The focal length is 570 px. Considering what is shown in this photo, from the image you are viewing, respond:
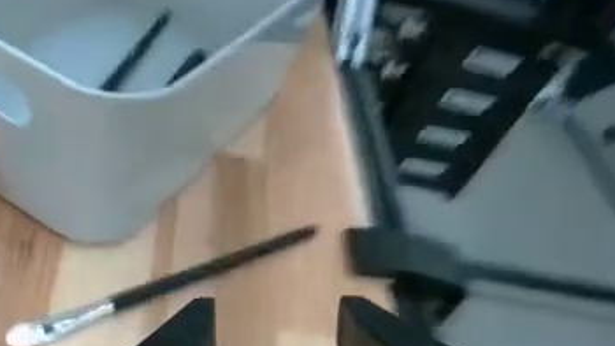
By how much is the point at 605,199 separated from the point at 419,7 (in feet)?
6.49

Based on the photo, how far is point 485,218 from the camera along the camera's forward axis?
1.85 meters

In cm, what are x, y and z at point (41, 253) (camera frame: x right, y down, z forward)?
(-10.5, 3.1, 21.1)

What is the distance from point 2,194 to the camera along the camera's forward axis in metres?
0.22

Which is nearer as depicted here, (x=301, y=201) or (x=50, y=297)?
(x=50, y=297)

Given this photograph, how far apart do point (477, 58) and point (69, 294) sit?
1.419 ft

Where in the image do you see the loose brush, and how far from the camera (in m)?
[164, 281], 0.219 m

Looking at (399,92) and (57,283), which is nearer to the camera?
(57,283)

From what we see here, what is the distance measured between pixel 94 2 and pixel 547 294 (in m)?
1.63

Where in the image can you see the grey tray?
[76,67]

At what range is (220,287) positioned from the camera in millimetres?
232

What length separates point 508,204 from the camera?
1952 millimetres

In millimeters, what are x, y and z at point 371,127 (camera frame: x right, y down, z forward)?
(38, -27, 362)

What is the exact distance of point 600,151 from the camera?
2487 millimetres

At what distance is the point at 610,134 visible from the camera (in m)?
2.64

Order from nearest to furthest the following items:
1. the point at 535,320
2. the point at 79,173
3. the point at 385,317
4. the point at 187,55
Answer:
the point at 385,317
the point at 79,173
the point at 187,55
the point at 535,320

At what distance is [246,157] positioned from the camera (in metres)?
0.30

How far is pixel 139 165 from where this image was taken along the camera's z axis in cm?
19.5

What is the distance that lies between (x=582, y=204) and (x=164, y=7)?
205.8 cm
